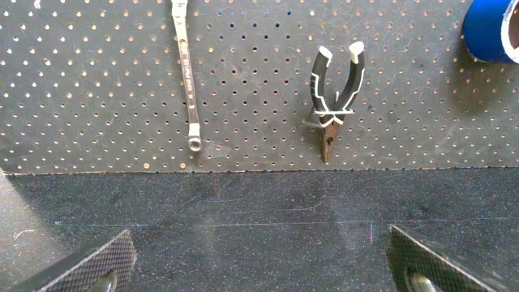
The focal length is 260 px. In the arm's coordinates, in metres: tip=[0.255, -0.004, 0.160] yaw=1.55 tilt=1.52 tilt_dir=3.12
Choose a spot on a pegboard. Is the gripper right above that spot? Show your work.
Pegboard: at (94, 110)
Where the gripper would land: below the image
Offset right in the image ≈ -0.222 m
Offset up in the image ≈ 0.235 m
Image right, in the arm's axes = (cos(yaw), sin(yaw)) = (cos(1.55), sin(1.55)) = (0.021, 1.000)
Image up, in the arm's axes = (-sin(yaw), cos(yaw)) = (-1.000, 0.021)
Move = offset right × image right + offset up × image up = -0.222 × (0.021, 1.000) + 0.235 × (-1.000, 0.021) = (-0.240, -0.217) m
Target = tip + move = (0.255, -0.004) + (-0.240, -0.217) = (0.015, -0.221) m
Distance to move = √((-0.240)² + (-0.217)²) = 0.324 m
Lined up (within 0.02 m)? 0.324 ≥ 0.02, so no
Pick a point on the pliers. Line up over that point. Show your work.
Pliers: at (332, 113)
Where the gripper would land: below the image
Offset right in the image ≈ 0.078 m
Offset up in the image ≈ 0.227 m
Image right, in the arm's axes = (cos(yaw), sin(yaw)) = (cos(1.55), sin(1.55)) = (0.021, 1.000)
Image up, in the arm's axes = (-sin(yaw), cos(yaw)) = (-1.000, 0.021)
Move = offset right × image right + offset up × image up = 0.078 × (0.021, 1.000) + 0.227 × (-1.000, 0.021) = (-0.225, 0.083) m
Target = tip + move = (0.255, -0.004) + (-0.225, 0.083) = (0.030, 0.079) m
Distance to move = √((-0.225)² + 0.083²) = 0.240 m
Lined up before the move (within 0.02 m)? 0.240 ≥ 0.02, so no
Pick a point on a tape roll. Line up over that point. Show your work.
Tape roll: at (491, 27)
Where the gripper would land: below the image
Offset right in the image ≈ 0.232 m
Offset up in the image ≈ 0.251 m
Image right, in the arm's axes = (cos(yaw), sin(yaw)) = (cos(1.55), sin(1.55)) = (0.021, 1.000)
Image up, in the arm's axes = (-sin(yaw), cos(yaw)) = (-1.000, 0.021)
Move = offset right × image right + offset up × image up = 0.232 × (0.021, 1.000) + 0.251 × (-1.000, 0.021) = (-0.246, 0.237) m
Target = tip + move = (0.255, -0.004) + (-0.246, 0.237) = (0.009, 0.233) m
Distance to move = √((-0.246)² + 0.237²) = 0.342 m
Lined up before the move (within 0.02 m)? 0.342 ≥ 0.02, so no
